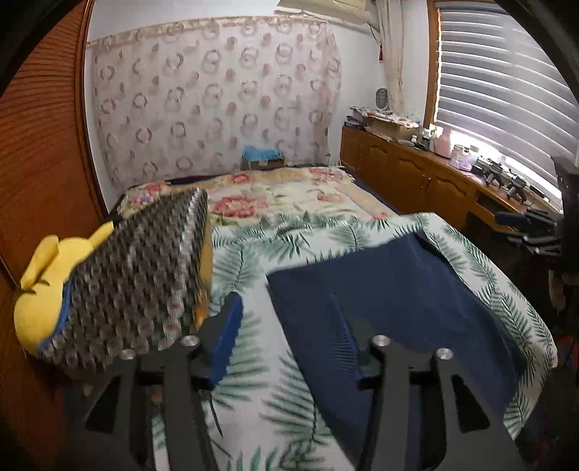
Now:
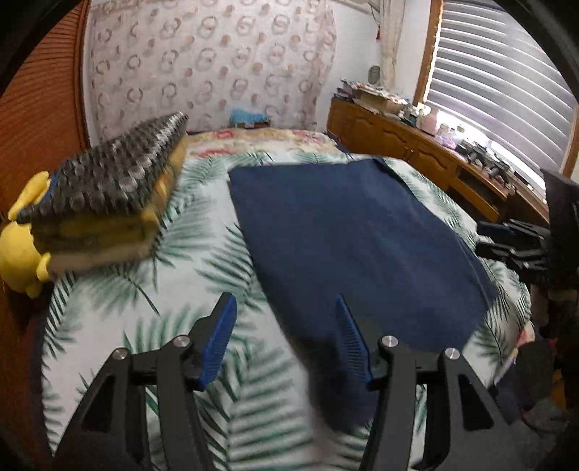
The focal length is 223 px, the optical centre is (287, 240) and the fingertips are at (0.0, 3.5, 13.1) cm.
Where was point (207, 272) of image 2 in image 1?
[272, 415]
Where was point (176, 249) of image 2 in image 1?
[232, 389]
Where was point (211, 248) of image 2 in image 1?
[269, 386]
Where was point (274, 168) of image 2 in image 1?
[316, 265]
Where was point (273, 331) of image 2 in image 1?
[338, 458]
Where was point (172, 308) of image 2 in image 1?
[243, 451]
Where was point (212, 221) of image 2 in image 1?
[263, 351]
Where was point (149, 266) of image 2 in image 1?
[207, 408]
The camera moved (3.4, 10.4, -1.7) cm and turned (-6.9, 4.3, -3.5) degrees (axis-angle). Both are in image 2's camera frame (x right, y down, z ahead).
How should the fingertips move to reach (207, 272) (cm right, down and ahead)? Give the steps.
In image 1: (272, 415)
Lens distortion: too large to triangulate
Estimated depth ~ 18.2 cm
Right of the camera ~ -6.8 cm
Down from the camera ~ 2.7 cm
Offset = (right, down, depth) - fingertips = (-6.8, 2.7, 18.2) - (0.0, 3.5, 13.1) = (-6.8, -0.8, 5.1) cm
Between the fingers? no
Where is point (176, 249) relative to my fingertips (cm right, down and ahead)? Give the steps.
In image 1: (232, 389)
Lens distortion: too large to triangulate
Estimated depth ~ 19.4 cm
Right of the camera ~ -10.6 cm
Down from the camera ~ 0.9 cm
Offset = (right, down, depth) - fingertips = (-10.6, 0.9, 19.4) - (0.0, 3.5, 13.1) = (-10.6, -2.6, 6.3) cm
Between the fingers? no
